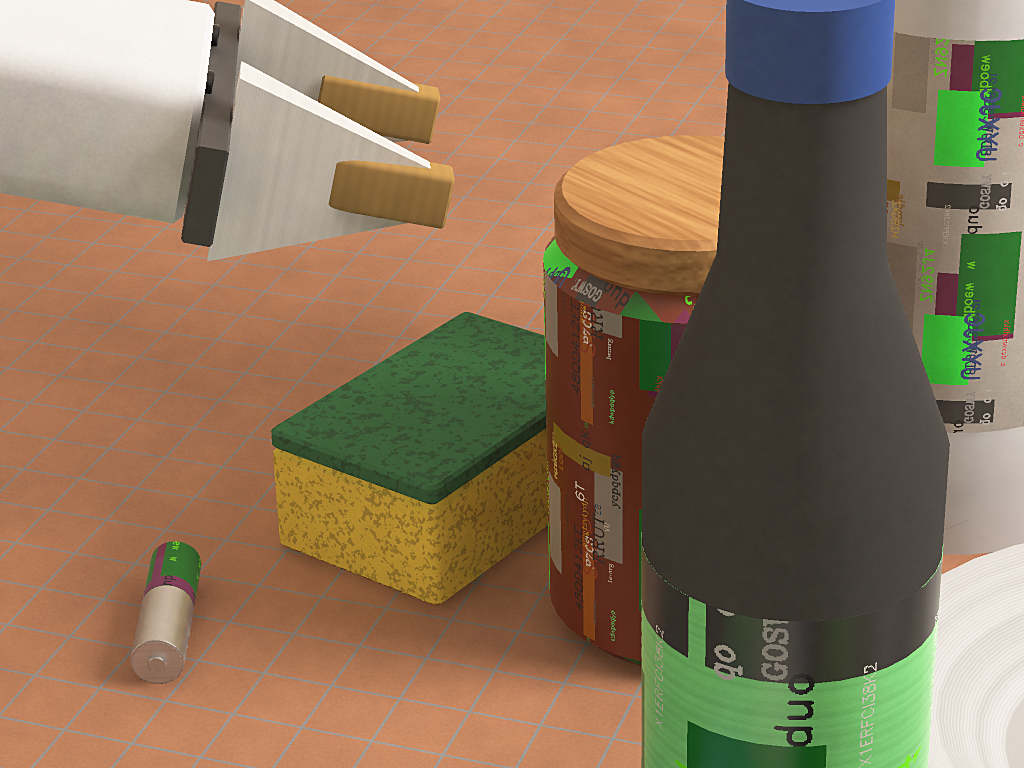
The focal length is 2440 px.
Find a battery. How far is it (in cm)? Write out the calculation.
Location: (166, 613)
Endpoints: (141, 607), (191, 617)
Apparent span = √((191 − 141)² + (617 − 607)²) = 51 px
True span ≈ 1.4 cm
Depth = focal length × true span / apparent span = 2440 × 1.4 / 51 = 67.0 cm
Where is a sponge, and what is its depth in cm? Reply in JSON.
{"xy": [422, 461], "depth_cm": 67.3}
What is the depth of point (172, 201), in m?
0.48
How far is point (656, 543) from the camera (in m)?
0.48
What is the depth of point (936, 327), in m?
0.67
